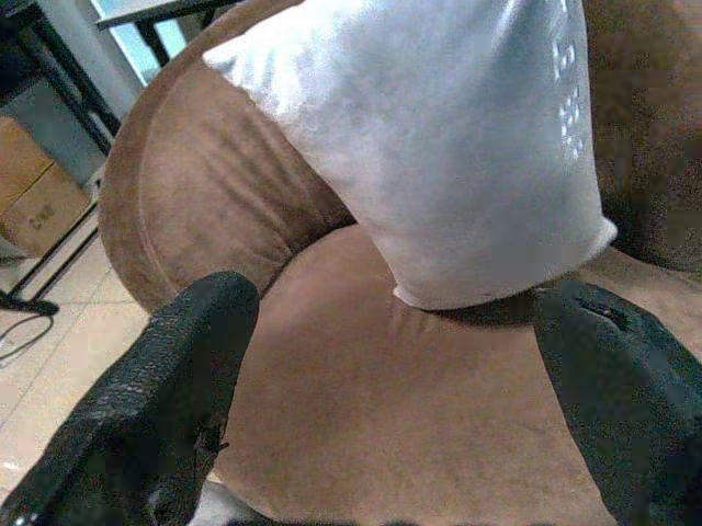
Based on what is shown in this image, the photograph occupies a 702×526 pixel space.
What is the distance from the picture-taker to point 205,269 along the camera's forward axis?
0.647m

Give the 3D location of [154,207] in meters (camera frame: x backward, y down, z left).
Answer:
(-0.602, -0.075, 0.274)

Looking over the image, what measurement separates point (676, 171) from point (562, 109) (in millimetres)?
263

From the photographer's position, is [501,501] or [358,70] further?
[501,501]

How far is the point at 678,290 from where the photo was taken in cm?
56.6

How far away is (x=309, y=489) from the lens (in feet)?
1.650

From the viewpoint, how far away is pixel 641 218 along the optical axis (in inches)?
22.47

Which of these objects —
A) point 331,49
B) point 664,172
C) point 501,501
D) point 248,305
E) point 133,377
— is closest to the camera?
point 133,377

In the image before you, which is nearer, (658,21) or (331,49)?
(331,49)

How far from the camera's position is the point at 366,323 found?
0.606 m

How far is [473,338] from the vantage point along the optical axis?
55.2 cm

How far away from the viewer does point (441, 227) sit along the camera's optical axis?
416 mm

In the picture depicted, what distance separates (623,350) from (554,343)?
0.071 feet

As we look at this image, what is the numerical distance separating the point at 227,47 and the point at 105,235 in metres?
0.380

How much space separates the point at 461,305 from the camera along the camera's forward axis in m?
0.541

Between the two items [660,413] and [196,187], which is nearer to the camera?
[660,413]

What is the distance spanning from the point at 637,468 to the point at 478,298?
0.456 metres

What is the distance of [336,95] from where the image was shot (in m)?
0.335

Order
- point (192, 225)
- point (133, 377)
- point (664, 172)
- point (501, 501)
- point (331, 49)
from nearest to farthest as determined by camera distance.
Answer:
point (133, 377), point (331, 49), point (501, 501), point (664, 172), point (192, 225)

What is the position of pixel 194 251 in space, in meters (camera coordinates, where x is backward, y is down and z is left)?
(-0.632, -0.016, 0.230)

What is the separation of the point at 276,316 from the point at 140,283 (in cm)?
19.7

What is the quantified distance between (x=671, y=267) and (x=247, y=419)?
1.918 feet

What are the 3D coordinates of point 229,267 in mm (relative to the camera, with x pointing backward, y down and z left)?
(-678, 8, 192)
